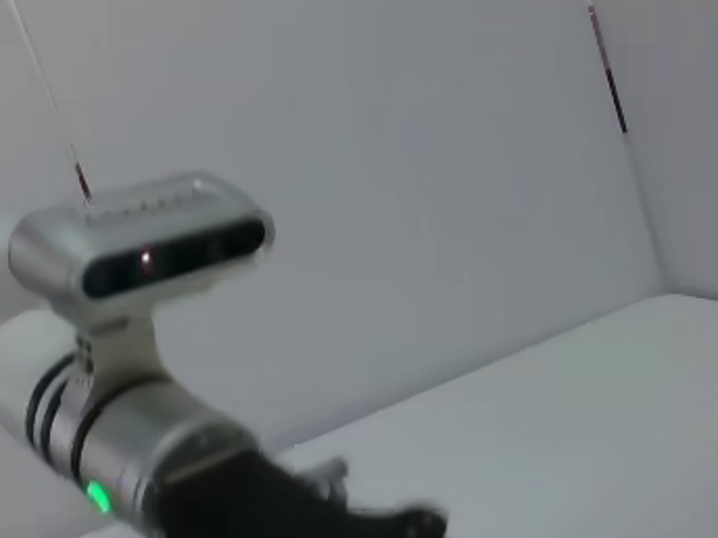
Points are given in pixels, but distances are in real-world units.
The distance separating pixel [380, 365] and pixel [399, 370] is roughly 1.6 cm.
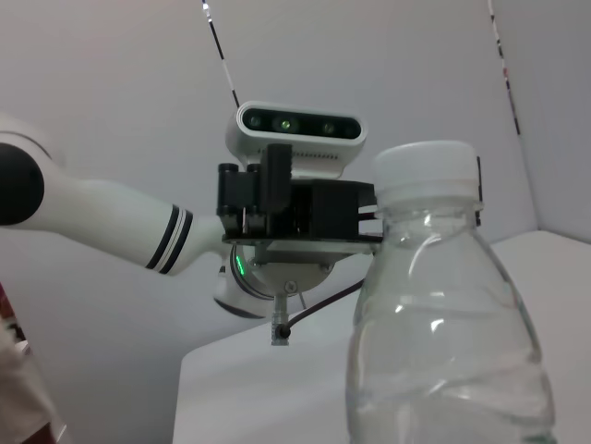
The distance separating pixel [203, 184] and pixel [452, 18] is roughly 44.7 cm.
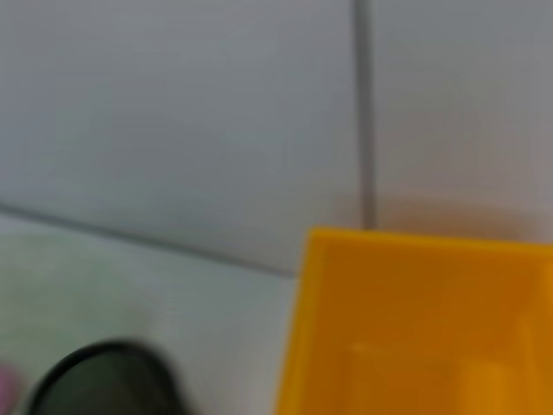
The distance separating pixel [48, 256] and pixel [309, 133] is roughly 26.5 cm.
